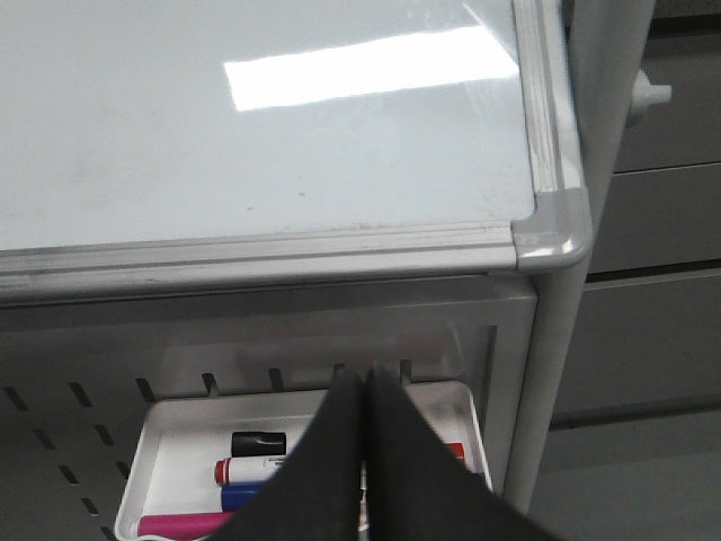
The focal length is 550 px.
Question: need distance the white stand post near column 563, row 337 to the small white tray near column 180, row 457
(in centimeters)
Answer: 23.4 cm.

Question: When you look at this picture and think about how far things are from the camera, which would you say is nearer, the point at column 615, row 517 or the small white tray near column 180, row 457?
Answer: The small white tray near column 180, row 457.

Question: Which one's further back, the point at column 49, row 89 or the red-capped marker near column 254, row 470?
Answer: The red-capped marker near column 254, row 470.

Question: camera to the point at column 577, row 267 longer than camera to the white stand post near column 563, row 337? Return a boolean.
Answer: False

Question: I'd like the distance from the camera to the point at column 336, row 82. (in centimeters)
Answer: 24.1 cm.

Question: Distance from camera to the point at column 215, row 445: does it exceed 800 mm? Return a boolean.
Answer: False

